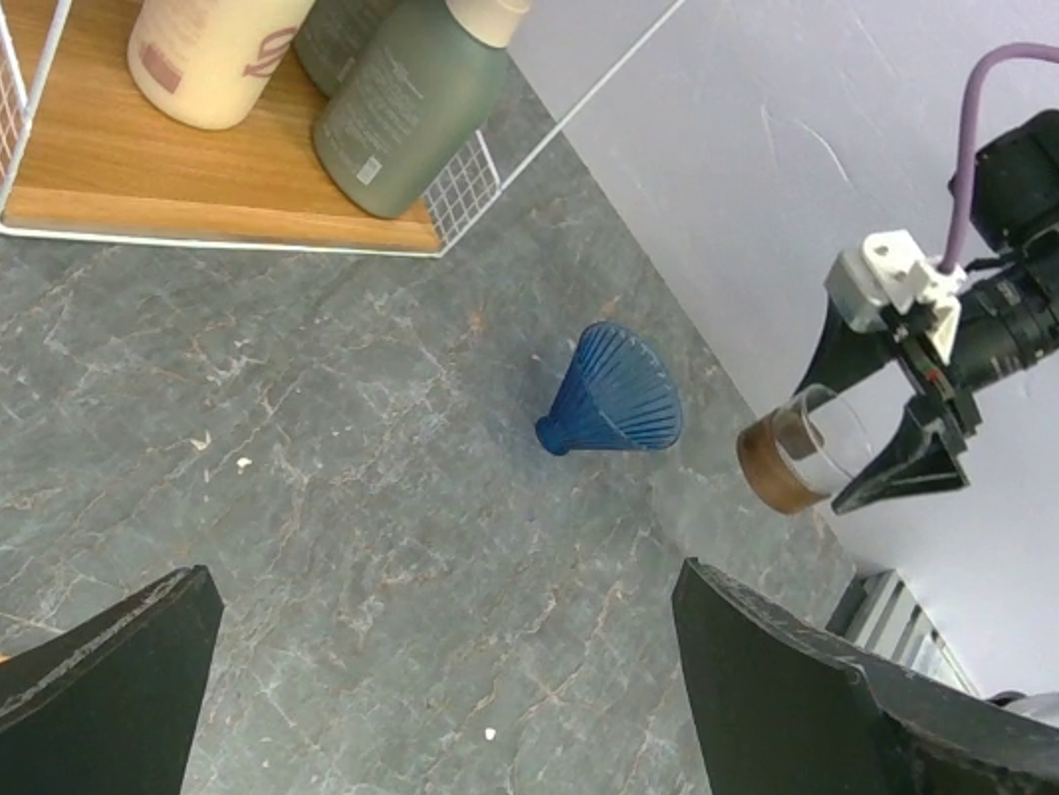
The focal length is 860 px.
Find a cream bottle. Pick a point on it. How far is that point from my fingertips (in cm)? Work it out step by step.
Where the fingertips would meet: pixel (443, 585), depth ≈ 14.9 cm
Cream bottle: pixel (209, 44), depth ≈ 46.7 cm
Ahead = object depth - fingertip depth = 46.7 - 14.9 = 31.8 cm
Right of the fingertips ≈ -13.2 cm
Down from the fingertips ≈ -25.6 cm
Total distance = sqrt(ahead^2 + right^2 + down^2) = sqrt(31.8^2 + (-13.2)^2 + (-25.6)^2) = 42.9 cm
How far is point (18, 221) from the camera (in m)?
0.428
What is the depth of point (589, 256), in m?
0.749
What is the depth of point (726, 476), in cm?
73.5
